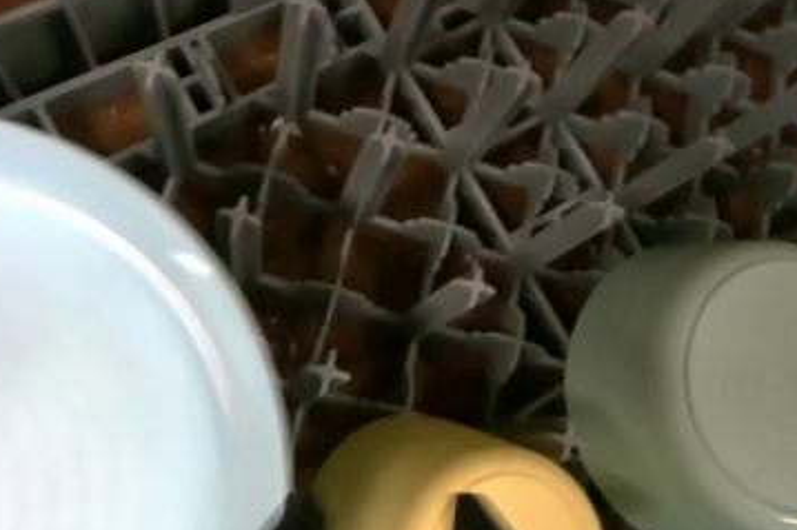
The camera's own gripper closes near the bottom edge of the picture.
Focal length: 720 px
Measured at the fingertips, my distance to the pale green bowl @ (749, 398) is 17 cm.
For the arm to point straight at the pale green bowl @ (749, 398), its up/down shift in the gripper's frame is 6 cm down.
